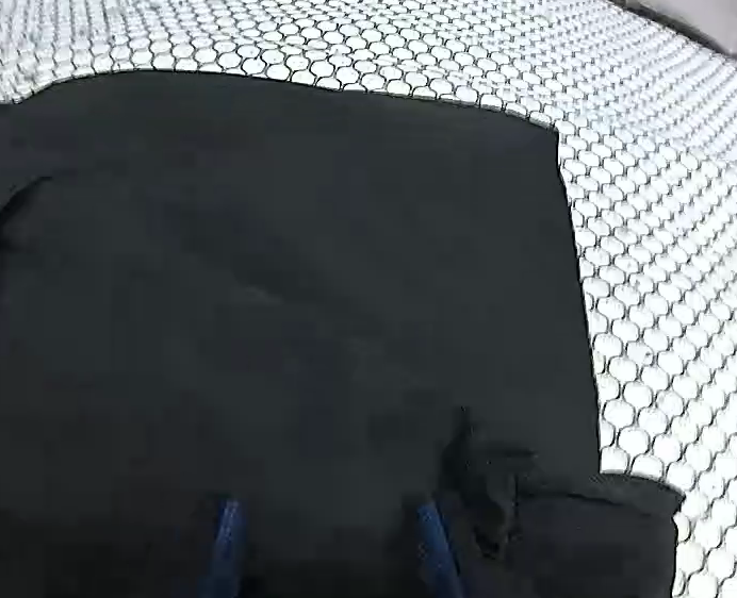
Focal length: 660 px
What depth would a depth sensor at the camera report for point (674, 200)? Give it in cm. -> Its depth is about 22.1 cm.
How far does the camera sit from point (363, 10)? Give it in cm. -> Point (363, 10) sits about 27.9 cm away.
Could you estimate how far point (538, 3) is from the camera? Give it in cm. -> 31.5 cm from the camera.
